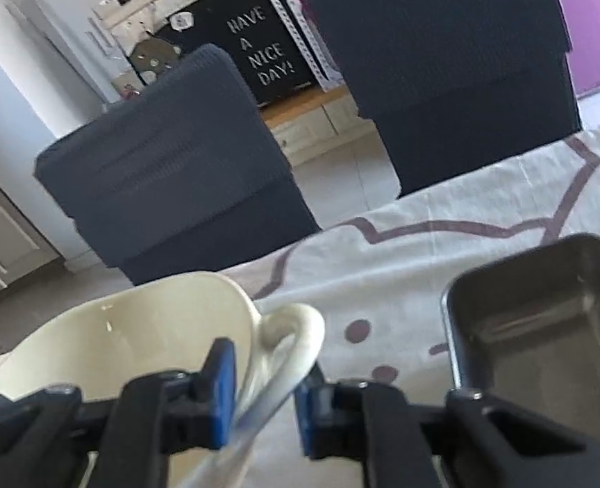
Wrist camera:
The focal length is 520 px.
From where the picture was taken, the spot at (x=78, y=185) is about 33.0 inches away.
Looking through the camera, the spot at (x=314, y=140) is about 79.5 inches away.
In this image, the depth of the spot at (x=401, y=168) is roughly 38.1 inches.
The distance separating the spot at (x=21, y=22) and the spot at (x=401, y=168) is roughly 73.5 inches.
The range from the camera to the spot at (x=330, y=271) is 16.0 inches.
